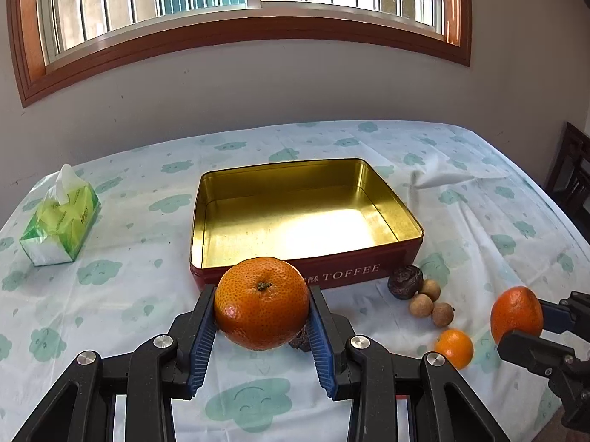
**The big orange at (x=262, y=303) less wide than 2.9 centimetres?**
Nope.

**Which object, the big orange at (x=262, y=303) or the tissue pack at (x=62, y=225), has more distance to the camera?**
The tissue pack.

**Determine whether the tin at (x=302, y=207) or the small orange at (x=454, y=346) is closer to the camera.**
The small orange.

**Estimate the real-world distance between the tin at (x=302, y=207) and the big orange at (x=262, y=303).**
Around 27.2 centimetres.

